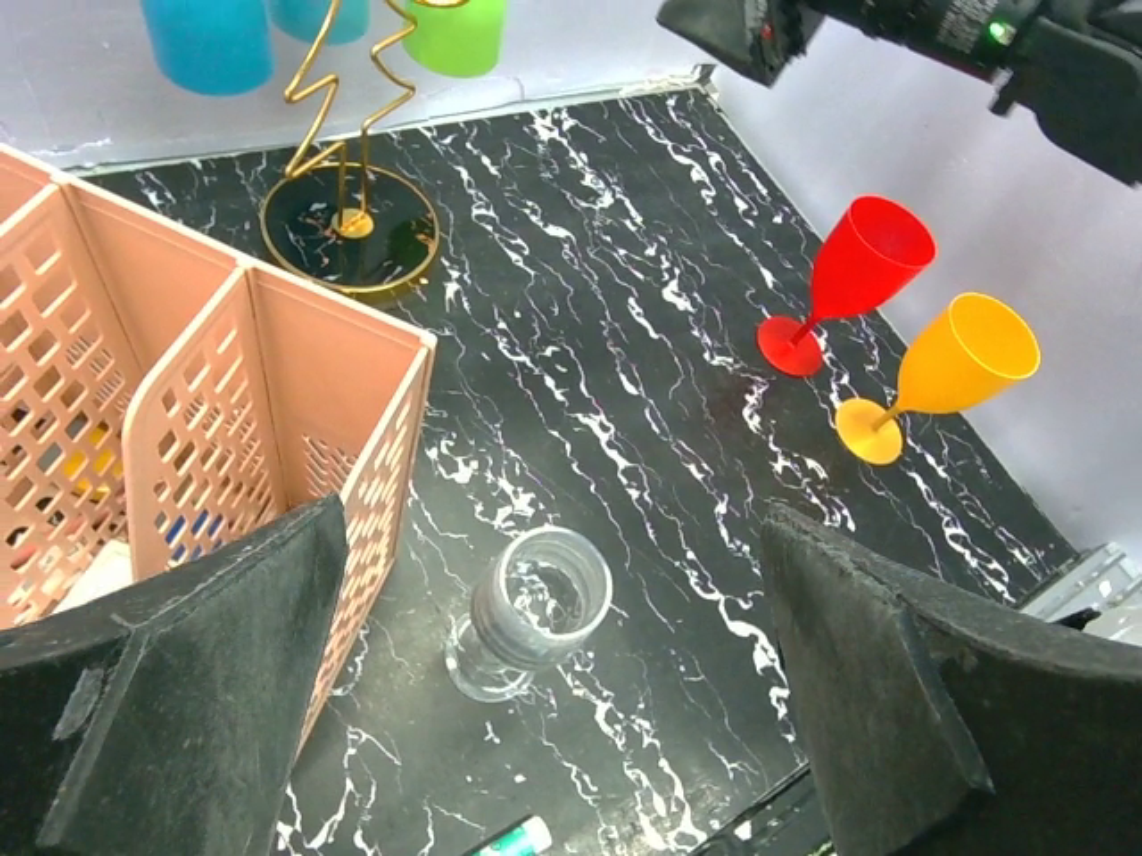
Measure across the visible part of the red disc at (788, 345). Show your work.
Actual size ≈ 7.3 cm
Edge pixels: (764, 321), (815, 372)
Apparent size = √((815 − 764)² + (372 − 321)²) = 72 px
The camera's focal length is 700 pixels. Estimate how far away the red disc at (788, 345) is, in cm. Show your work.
Distance from the camera = focal length × actual size / apparent size = 700 × 7.3 / 72 = 71.0 cm
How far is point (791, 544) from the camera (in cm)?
12.7
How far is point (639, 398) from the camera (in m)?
0.643
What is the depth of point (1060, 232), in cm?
64.6
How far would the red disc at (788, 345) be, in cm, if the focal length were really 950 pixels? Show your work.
Distance from the camera = focal length × actual size / apparent size = 950 × 7.3 / 72 = 96.3 cm
